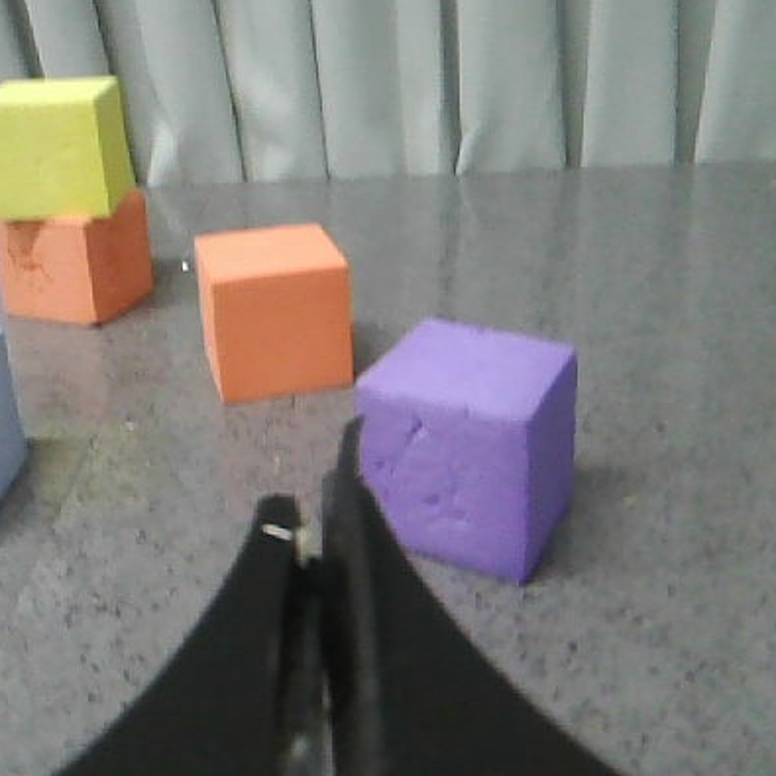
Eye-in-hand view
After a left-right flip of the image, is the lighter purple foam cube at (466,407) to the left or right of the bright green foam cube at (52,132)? left
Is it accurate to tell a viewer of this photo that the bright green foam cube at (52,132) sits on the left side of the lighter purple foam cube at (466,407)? yes
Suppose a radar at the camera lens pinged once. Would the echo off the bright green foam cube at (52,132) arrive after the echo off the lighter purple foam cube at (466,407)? yes
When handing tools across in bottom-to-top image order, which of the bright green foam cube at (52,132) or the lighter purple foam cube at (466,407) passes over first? the lighter purple foam cube
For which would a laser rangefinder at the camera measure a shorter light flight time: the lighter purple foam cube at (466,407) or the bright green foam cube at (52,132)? the lighter purple foam cube
